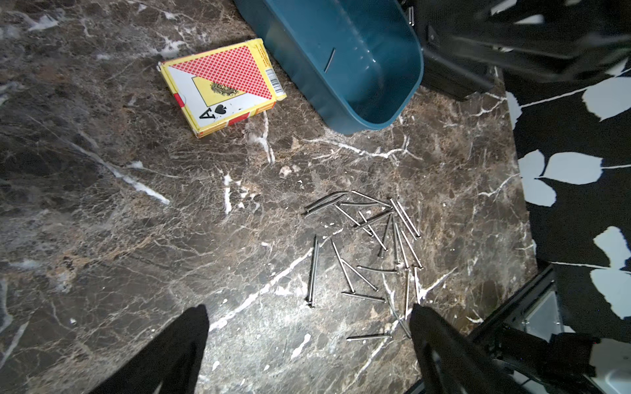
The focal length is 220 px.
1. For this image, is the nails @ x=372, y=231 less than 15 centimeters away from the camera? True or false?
False.
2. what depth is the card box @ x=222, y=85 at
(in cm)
About 22.3 centimeters.
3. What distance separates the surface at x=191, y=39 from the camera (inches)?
About 9.1 inches.
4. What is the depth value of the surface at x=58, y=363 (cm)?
About 17.1 centimeters.
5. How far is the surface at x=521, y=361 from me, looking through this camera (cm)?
About 38.4 centimeters.
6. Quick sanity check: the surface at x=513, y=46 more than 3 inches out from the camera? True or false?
True.
